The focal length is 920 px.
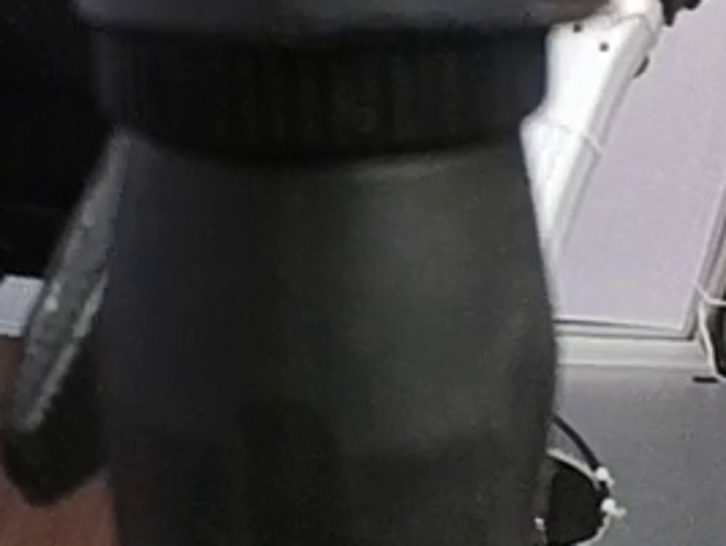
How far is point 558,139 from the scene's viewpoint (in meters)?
0.467

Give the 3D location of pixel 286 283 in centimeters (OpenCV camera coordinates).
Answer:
(-0.4, 0.1, 4.5)

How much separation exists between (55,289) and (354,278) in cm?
8.0

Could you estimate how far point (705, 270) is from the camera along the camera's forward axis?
734 mm

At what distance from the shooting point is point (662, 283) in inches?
29.35

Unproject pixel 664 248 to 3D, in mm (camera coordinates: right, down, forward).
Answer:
(249, -19, 729)

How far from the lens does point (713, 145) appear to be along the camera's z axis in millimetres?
687

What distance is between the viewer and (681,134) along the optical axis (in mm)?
682

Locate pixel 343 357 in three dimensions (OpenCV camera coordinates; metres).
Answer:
(-0.001, 0.004, 0.045)

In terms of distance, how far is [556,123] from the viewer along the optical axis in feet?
1.536

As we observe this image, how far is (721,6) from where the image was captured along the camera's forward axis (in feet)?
2.078

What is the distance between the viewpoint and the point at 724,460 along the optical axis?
613 mm

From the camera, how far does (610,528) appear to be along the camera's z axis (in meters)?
0.549
